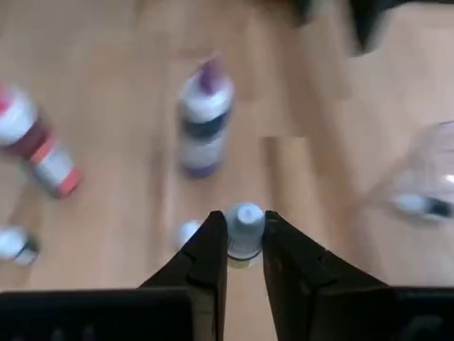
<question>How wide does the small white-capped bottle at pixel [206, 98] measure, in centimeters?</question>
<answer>Just about 3.1 cm.</answer>
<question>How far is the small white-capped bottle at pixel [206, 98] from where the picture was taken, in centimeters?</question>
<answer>18.5 cm, roughly.</answer>
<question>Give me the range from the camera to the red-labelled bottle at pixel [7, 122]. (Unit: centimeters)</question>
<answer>About 16.8 cm from the camera.</answer>
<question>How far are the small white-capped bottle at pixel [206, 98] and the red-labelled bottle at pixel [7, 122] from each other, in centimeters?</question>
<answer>Approximately 11.3 cm.</answer>
